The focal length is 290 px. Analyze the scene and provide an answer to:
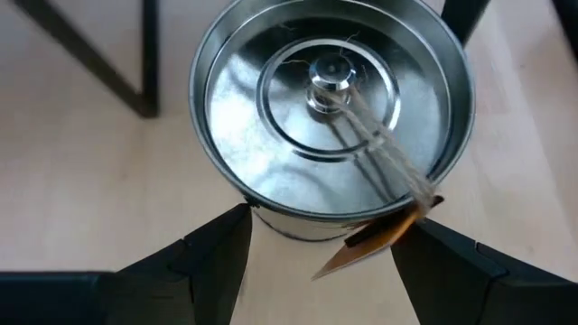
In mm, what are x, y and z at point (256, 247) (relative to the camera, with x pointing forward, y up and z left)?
(156, -44, 18)

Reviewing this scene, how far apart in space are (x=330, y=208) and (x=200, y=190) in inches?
4.17

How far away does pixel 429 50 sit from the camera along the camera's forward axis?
0.308 feet

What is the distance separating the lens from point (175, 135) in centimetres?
17.1

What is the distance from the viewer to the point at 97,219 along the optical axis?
154 millimetres

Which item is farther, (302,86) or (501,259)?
(302,86)

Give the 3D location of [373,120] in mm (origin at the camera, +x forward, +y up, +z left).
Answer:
(84, 13, -23)

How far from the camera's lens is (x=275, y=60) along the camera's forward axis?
92mm

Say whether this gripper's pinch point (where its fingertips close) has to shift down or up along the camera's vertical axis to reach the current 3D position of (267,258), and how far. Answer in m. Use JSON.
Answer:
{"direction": "down", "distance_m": 0.030}

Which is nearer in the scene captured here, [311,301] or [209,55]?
[209,55]

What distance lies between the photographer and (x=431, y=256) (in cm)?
7.8

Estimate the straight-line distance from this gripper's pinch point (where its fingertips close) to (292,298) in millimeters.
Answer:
64

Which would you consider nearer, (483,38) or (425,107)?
(425,107)

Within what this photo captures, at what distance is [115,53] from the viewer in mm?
184

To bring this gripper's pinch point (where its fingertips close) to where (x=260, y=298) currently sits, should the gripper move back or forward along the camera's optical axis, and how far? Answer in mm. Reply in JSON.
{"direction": "forward", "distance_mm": 39}

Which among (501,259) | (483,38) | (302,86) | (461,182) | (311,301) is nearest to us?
(501,259)

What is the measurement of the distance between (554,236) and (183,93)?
236 mm

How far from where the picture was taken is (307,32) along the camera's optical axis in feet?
0.318

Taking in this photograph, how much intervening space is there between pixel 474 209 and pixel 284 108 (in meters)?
0.144

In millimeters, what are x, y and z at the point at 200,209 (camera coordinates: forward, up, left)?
(159, -24, 49)

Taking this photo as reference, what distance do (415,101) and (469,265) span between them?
0.050 m

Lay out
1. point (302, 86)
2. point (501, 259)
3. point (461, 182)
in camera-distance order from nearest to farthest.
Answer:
1. point (501, 259)
2. point (302, 86)
3. point (461, 182)

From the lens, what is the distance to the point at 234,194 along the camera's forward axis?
16.3 cm

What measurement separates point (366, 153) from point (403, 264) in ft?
0.130

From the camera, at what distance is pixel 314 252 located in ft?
0.515

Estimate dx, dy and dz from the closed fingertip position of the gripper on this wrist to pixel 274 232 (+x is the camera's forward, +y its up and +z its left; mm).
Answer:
(49, -17, 20)
